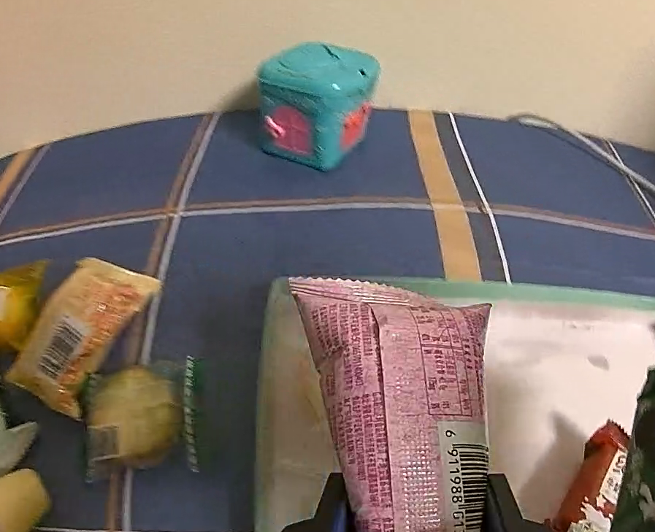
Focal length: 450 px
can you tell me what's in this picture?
a gripper is holding a pink snack packet over a white board or tray with a green edge, with other wrapped snacks and a teal toy box around it on a blue striped cloth.
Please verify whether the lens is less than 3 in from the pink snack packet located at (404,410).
no
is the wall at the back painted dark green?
no, it's a plain cream colour
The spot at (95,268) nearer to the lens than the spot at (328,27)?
yes
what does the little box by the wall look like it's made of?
it looks like it's made of plastic.
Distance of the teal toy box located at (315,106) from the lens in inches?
12.6 in
